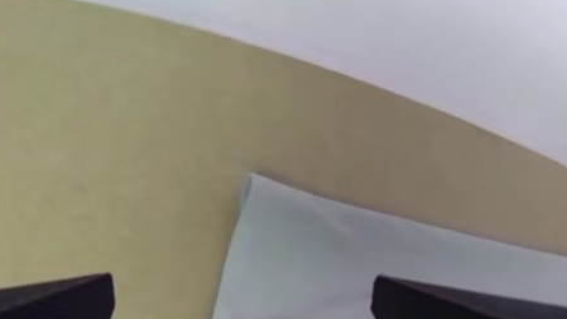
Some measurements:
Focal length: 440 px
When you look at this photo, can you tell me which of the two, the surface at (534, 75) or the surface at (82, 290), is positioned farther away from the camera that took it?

surface at (534, 75)

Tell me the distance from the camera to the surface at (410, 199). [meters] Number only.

0.388

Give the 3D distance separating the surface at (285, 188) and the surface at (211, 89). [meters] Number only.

0.106

